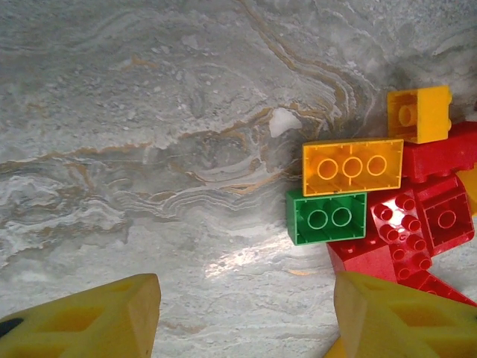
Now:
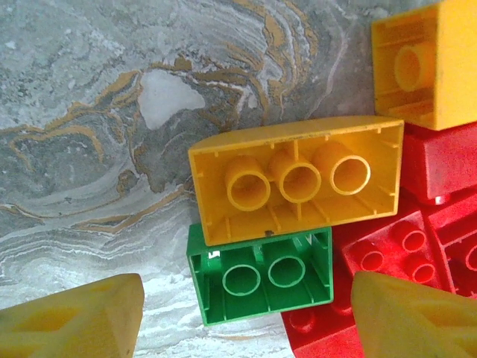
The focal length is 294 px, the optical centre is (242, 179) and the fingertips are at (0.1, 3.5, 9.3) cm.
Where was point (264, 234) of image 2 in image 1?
[333, 192]
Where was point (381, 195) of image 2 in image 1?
[392, 177]
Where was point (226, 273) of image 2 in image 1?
[310, 214]
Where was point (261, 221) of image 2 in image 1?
[331, 186]
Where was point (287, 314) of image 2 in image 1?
[339, 243]
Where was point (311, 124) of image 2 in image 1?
[356, 139]
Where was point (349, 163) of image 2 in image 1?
[376, 159]
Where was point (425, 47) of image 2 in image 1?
[413, 106]
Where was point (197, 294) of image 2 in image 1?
[294, 225]
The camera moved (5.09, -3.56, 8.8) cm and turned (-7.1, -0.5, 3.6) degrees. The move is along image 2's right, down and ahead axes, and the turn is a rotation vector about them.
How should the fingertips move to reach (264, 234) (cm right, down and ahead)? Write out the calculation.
In image 1: (333, 192)
Lens distortion: small
Corrected for the turn = (333, 192) rotated by (7.1, 0.5, -3.6) degrees = (336, 150)
Disparity in y = 150 - 234 = -84 px
Pixels from centre = 150 - 179 = -29 px
Depth = (focal length * move down - pixels from centre * move ahead) / disparity = (294 * (-3.56) - (-29) * 8.8) / (-84) = (-1046.64 - (-255.2)) / (-84) = -791.44 / (-84) = 9.4 cm
Right of the camera = (x - centre x) * depth / focal length = (264 - 242) * 9.4 / 294 = 0.7 cm
Down from the camera = (y - centre y) * depth / focal length = (234 - 179) * 9.4 / 294 = 1.8 cm
From the fingertips = (right, down, depth) - fingertips = (0.7, 1.8, 9.4) - (0.1, 3.5, 9.3) = (0.6, -1.7, 0.1) cm
Between the fingers? maybe
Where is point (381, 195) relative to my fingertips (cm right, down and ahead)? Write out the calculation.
In image 1: (392, 177)
Lens distortion: small
Corrected for the turn = (392, 177) rotated by (7.1, 0.5, -3.6) degrees = (395, 131)
Disparity in y = 131 - 195 = -64 px
Pixels from centre = 131 - 179 = -48 px
Depth = (focal length * move down - pixels from centre * move ahead) / disparity = (294 * (-3.56) - (-48) * 8.8) / (-64) = (-1046.64 - (-422.4)) / (-64) = -624.24 / (-64) = 9.8 cm
Right of the camera = (x - centre x) * depth / focal length = (381 - 242) * 9.8 / 294 = 4.6 cm
Down from the camera = (y - centre y) * depth / focal length = (195 - 179) * 9.8 / 294 = 0.5 cm
From the fingertips = (right, down, depth) - fingertips = (4.6, 0.5, 9.8) - (0.1, 3.5, 9.3) = (4.5, -3.0, 0.5) cm
Between the fingers? no
